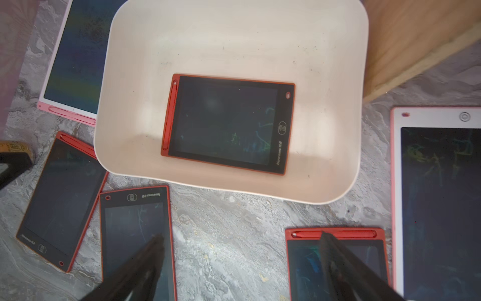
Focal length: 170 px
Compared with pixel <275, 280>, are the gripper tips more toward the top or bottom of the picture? top
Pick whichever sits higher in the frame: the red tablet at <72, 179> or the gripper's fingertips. the red tablet at <72, 179>
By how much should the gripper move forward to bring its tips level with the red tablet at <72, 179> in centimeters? 21 centimeters
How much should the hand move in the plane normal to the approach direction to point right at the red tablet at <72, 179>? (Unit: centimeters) left: 34 centimeters and down: 11 centimeters
